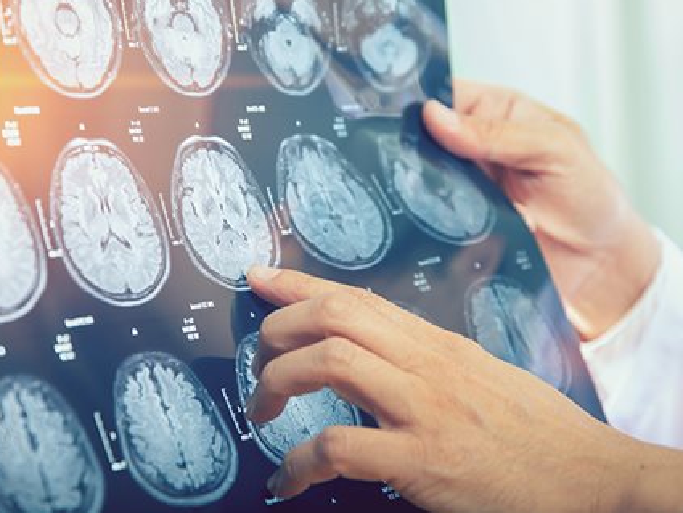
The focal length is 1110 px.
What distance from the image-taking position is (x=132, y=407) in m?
0.74

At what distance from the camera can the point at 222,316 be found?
0.81 m

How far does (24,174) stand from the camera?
29.2 inches

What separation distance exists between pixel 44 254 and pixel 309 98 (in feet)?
1.01

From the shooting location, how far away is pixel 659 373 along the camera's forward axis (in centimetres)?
129

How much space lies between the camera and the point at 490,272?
1.04m

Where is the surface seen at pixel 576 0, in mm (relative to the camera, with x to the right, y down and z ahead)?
(482, -525, 2290)

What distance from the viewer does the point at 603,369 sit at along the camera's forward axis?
1298 millimetres

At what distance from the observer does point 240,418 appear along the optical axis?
2.60 feet

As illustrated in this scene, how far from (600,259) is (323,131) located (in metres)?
0.48

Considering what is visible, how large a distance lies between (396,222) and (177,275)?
0.85ft

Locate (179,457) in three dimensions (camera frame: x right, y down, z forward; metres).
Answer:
(-0.11, 0.14, 0.75)

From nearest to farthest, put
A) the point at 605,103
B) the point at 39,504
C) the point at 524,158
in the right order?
the point at 39,504
the point at 524,158
the point at 605,103

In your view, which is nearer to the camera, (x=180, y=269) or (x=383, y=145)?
(x=180, y=269)

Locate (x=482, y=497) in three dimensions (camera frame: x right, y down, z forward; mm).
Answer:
(97, 165, 759)

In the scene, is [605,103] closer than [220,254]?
No

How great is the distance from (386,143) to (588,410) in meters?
0.31

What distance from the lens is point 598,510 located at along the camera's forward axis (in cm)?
77

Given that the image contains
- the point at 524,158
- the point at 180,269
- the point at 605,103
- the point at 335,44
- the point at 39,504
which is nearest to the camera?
the point at 39,504

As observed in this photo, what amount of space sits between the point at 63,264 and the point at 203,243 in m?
0.12

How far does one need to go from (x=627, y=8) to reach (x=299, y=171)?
1.80 metres

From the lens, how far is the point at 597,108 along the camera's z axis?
2.35 m

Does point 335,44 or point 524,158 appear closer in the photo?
point 335,44
